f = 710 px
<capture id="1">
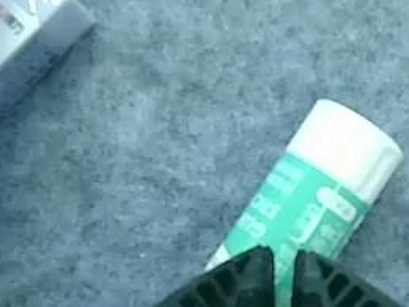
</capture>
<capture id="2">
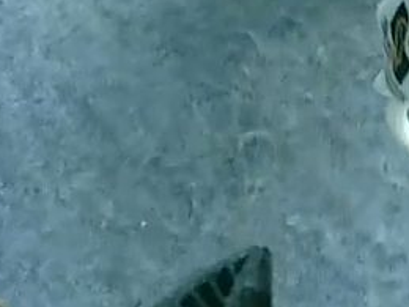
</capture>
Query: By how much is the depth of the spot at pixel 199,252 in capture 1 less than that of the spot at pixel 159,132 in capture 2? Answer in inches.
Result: 6.1 inches
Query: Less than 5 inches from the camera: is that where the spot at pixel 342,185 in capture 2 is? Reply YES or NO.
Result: NO
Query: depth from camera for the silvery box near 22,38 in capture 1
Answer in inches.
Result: 5.7 inches
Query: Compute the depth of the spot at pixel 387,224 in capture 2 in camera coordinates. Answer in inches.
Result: 10.6 inches
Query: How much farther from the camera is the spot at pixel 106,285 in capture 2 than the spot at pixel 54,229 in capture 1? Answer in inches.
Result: 5.4 inches
